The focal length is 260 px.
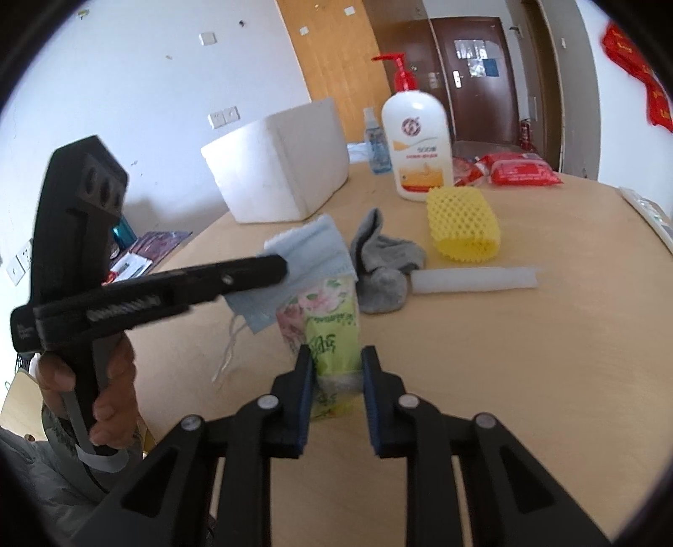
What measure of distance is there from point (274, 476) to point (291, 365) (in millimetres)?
83

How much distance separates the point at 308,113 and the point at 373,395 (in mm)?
377

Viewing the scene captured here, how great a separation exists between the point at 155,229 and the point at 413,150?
1.075m

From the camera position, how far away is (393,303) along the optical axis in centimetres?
19.2

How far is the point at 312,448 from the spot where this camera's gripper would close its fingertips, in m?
0.062

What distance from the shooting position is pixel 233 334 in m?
0.223

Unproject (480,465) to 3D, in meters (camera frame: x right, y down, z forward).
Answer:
(0.039, 0.048, 0.049)

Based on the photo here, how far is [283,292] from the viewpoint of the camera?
0.525ft

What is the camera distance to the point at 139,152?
2.384 ft

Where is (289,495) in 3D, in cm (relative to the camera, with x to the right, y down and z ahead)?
(-2.7, 11.9, 11.0)

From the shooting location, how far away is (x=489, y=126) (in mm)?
2706

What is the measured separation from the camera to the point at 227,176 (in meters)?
0.363

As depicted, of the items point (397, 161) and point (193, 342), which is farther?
point (397, 161)

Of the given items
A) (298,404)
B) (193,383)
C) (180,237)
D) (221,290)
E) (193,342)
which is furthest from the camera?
(180,237)

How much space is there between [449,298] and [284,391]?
149 millimetres

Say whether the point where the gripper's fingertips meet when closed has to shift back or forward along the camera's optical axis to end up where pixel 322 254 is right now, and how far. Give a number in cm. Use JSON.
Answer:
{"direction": "forward", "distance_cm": 3.4}

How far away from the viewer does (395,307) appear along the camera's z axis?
0.630 ft

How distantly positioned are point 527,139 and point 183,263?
396.5 cm

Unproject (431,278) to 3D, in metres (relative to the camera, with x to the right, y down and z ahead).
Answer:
(0.075, -0.007, 0.197)

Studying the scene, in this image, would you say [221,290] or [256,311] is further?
[256,311]

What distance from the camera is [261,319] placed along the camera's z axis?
16.1 cm

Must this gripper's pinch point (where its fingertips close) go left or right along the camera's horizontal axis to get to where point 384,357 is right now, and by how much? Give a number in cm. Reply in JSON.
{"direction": "right", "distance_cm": 3.0}

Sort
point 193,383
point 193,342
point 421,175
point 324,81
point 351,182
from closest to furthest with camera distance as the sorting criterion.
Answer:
1. point 193,383
2. point 193,342
3. point 421,175
4. point 351,182
5. point 324,81

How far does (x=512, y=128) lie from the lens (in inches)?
98.78

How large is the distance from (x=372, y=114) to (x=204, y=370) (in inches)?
17.71

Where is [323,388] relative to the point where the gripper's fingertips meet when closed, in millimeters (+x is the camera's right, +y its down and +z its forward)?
(-7, 8, -23)
